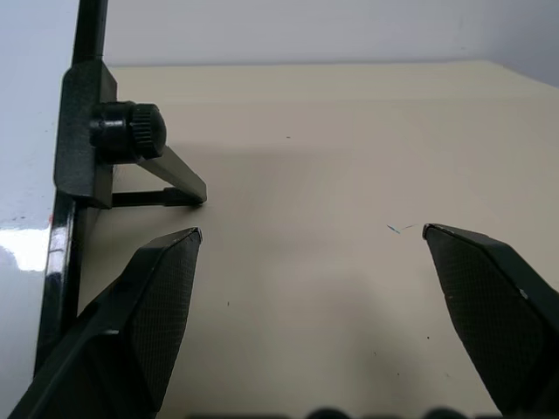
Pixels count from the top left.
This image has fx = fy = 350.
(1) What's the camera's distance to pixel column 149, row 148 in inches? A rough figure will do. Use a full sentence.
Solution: Looking through the camera, pixel column 149, row 148 is about 3 inches away.
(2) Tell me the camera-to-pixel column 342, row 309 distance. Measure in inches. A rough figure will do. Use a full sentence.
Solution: The depth of pixel column 342, row 309 is 5 inches.
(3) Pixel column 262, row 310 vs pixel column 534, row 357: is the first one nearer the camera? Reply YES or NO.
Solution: NO.
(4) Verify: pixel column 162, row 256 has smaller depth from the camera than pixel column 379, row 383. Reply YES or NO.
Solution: YES.
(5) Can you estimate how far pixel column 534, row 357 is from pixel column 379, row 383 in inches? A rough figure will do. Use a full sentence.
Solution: The straight-line distance between pixel column 379, row 383 and pixel column 534, row 357 is 2 inches.
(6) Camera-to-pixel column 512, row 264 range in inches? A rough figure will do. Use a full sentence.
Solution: Pixel column 512, row 264 is at a depth of 3 inches.
